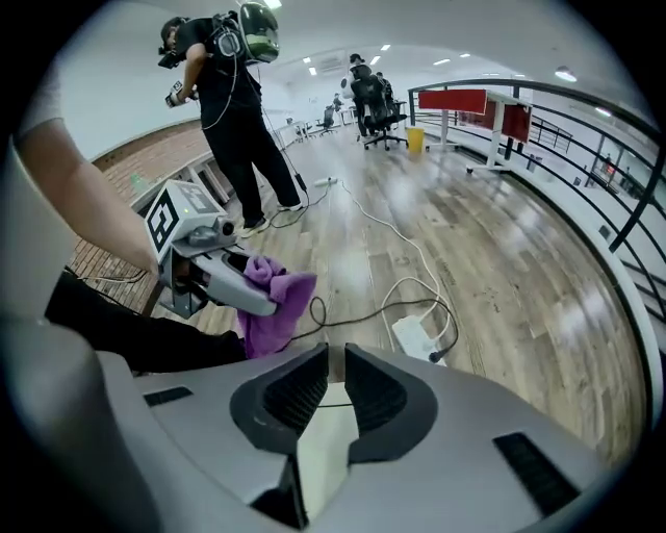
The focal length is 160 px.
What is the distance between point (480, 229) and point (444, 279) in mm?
448

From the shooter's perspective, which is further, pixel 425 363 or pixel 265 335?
pixel 265 335

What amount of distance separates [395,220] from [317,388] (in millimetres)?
938

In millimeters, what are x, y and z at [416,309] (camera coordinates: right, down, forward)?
(298, 152, 535)

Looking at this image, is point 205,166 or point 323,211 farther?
point 205,166

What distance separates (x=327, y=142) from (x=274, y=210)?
3.356m

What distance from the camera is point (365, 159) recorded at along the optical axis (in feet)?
5.636

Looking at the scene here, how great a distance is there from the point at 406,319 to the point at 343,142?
3.755m

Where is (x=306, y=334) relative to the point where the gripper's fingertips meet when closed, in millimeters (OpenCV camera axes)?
(-108, 203, 471)

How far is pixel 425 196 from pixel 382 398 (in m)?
1.228

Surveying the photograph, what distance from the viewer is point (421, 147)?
1640 millimetres

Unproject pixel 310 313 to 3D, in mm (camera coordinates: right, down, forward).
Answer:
(-106, 187, 631)

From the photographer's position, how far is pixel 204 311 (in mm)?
777

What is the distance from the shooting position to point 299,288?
176mm

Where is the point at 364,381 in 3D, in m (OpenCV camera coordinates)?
(0.017, 0.069, 0.083)

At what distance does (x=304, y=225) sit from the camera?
1056 mm

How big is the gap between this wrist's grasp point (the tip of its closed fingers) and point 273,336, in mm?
107

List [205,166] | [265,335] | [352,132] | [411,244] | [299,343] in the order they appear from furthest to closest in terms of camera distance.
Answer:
[352,132] > [205,166] > [411,244] > [299,343] > [265,335]

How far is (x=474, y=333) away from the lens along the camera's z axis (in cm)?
42.0

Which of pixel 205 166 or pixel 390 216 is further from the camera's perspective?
pixel 205 166

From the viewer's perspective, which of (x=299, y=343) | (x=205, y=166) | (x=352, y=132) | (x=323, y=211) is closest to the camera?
(x=299, y=343)

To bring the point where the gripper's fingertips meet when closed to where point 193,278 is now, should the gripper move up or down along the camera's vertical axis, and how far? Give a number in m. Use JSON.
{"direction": "up", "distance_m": 0.042}

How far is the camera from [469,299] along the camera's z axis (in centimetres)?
49.4

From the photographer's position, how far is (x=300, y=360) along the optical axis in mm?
80

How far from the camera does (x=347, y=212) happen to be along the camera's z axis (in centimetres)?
103.2

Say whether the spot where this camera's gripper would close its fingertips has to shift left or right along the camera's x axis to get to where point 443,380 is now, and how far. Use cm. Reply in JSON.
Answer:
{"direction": "right", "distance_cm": 5.7}

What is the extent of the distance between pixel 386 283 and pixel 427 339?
27.0 centimetres
